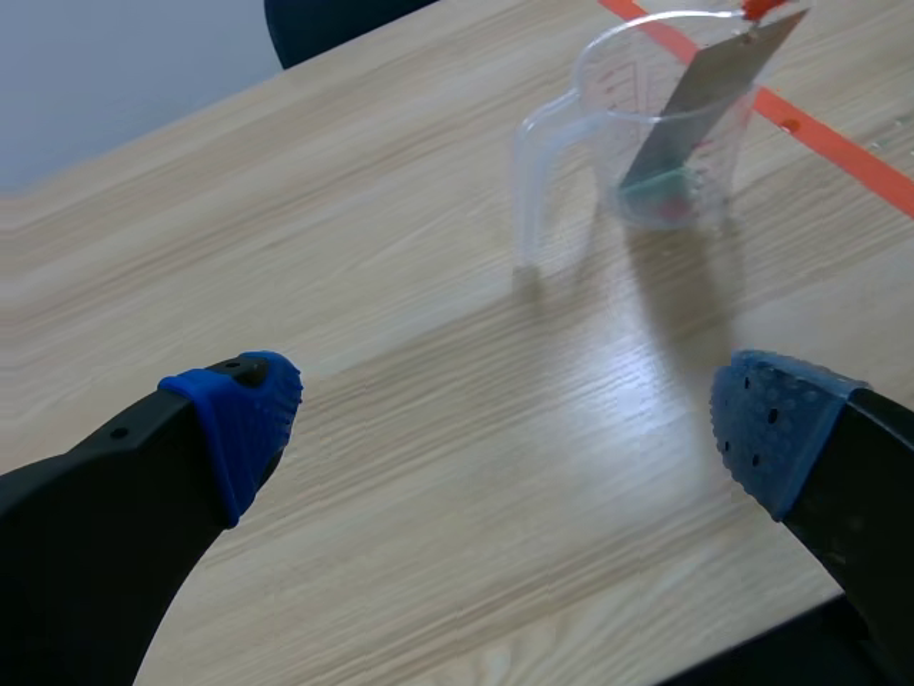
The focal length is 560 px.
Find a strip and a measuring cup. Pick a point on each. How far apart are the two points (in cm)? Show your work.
Strip: at (877, 175), depth: about 31.0 cm
Measuring cup: at (626, 77), depth: about 31.9 cm
Gap in the image plane: about 15.0 cm
Depth gap = 31.9 - 31.0 = 0.9 cm
Total distance = sqrt(gap in the image plane^2 + depth gap^2) = sqrt(15.0^2 + 0.9^2) = 15.0 cm
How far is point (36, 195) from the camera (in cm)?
54.4
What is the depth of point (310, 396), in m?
0.322
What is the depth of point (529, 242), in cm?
32.2
